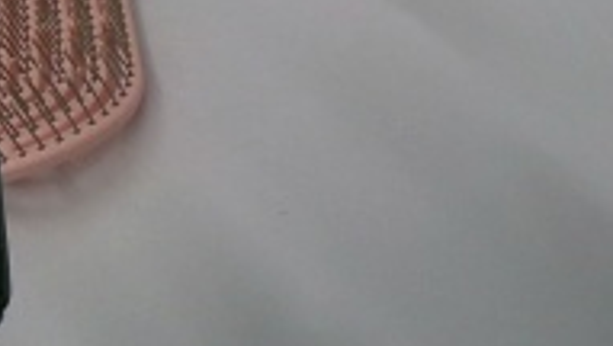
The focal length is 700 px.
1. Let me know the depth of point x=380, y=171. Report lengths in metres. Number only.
0.184
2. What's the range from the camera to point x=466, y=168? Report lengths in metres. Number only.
0.182
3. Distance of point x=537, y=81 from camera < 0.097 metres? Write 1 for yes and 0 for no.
0
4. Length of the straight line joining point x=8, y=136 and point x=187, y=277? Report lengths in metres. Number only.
0.068
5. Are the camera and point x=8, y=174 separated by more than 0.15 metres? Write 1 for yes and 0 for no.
1
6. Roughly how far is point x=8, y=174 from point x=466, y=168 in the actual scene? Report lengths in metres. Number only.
0.124
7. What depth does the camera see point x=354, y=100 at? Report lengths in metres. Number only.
0.197
